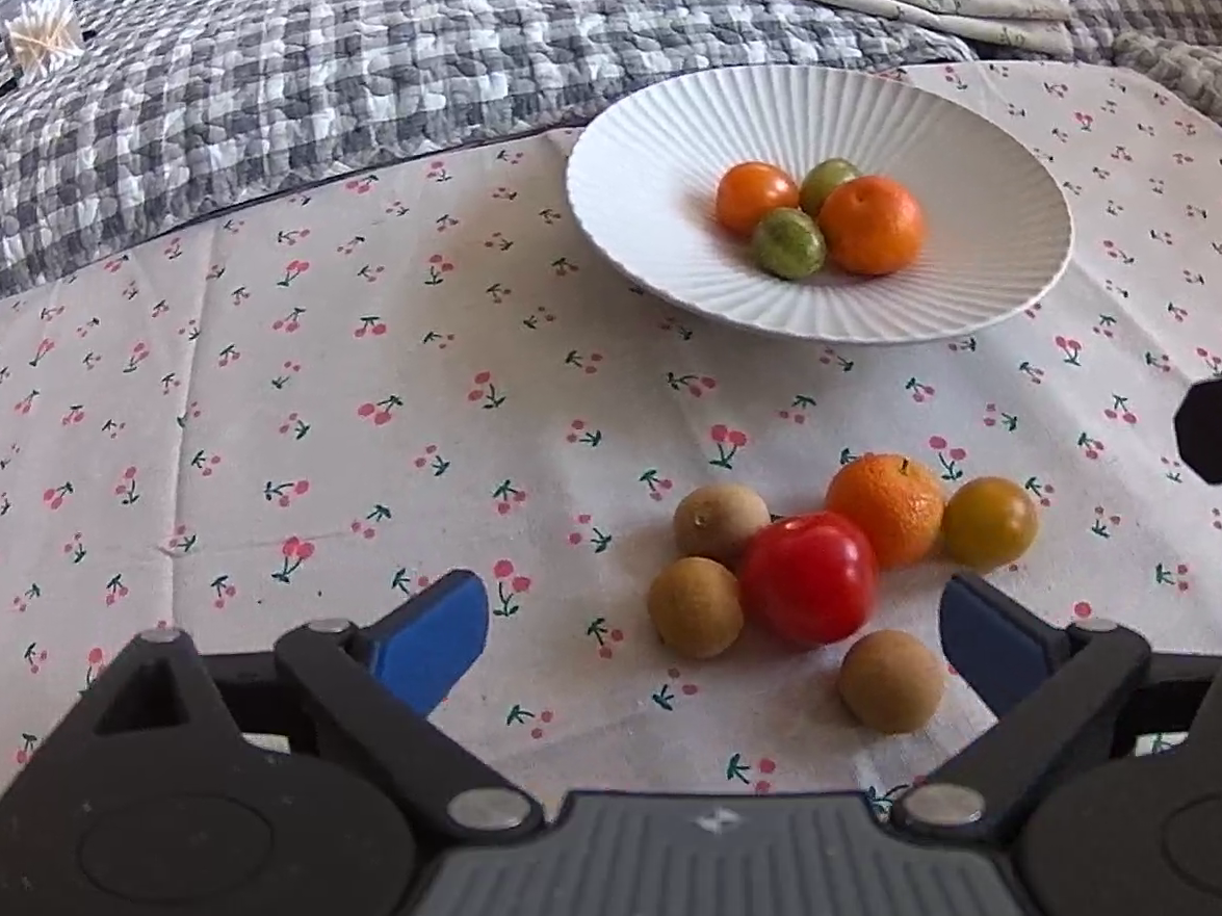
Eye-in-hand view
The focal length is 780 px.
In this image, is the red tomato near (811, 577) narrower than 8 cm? Yep.
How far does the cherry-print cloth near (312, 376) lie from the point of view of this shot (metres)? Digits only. 0.283
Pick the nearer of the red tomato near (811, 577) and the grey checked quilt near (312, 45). red tomato
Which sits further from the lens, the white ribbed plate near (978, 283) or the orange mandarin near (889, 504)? white ribbed plate
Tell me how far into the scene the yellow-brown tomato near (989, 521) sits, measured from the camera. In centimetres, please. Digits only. 22.4
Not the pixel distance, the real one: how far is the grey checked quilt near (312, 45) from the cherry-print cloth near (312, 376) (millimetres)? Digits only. 227
